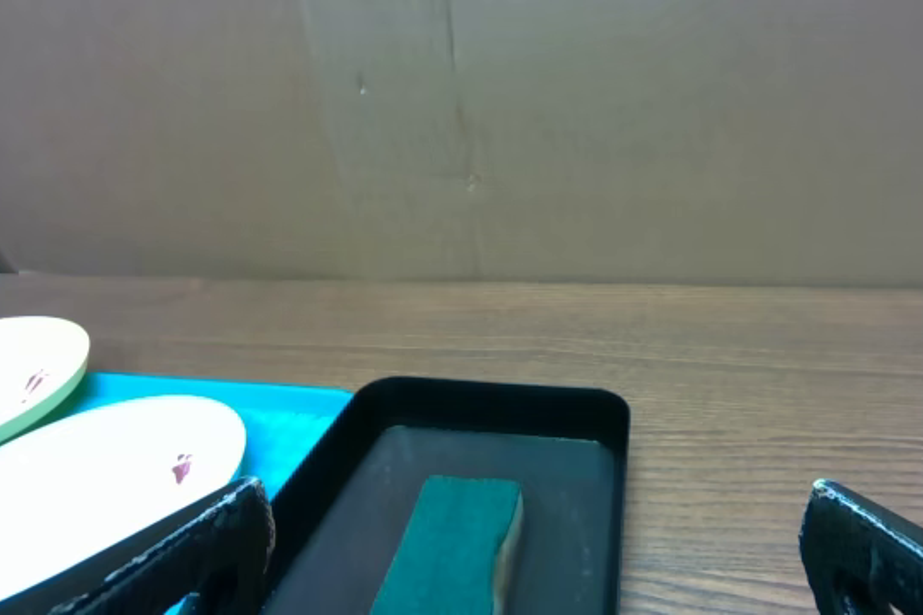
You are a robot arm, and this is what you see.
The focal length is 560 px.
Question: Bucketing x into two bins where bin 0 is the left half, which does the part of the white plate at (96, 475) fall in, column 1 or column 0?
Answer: column 0

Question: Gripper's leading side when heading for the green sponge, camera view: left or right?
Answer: left

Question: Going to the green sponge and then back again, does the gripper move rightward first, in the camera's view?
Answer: no

